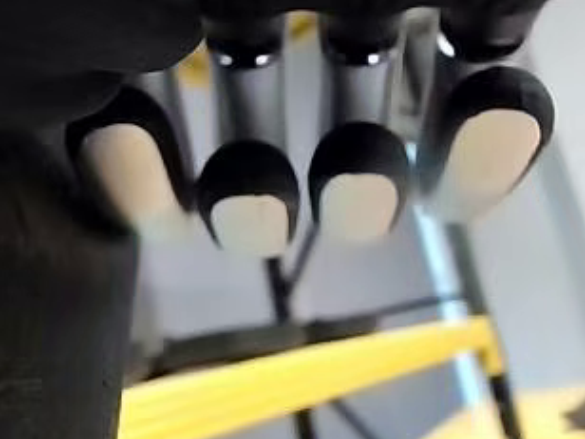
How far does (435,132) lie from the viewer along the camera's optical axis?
10.6 centimetres

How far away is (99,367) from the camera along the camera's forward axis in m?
0.090

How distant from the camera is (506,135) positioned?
10.0 cm

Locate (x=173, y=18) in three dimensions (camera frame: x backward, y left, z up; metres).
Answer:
(-0.070, 0.014, 0.025)

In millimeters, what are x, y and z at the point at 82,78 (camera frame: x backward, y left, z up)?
(-71, 26, 17)

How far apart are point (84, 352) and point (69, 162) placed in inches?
1.18

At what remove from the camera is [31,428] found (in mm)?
75

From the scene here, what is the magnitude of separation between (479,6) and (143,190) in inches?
2.37

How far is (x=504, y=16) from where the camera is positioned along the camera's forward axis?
8.9 cm

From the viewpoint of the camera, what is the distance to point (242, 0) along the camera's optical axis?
90 mm

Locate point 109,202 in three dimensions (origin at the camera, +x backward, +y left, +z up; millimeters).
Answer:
(-96, 31, 3)

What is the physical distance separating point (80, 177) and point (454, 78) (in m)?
0.066

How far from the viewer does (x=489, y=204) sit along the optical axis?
114 millimetres

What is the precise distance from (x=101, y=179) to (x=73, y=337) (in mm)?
25

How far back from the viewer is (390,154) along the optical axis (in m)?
0.114

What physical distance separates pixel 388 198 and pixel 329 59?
0.030 meters

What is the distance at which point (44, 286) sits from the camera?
0.263 ft

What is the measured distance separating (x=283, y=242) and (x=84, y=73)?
0.057 m
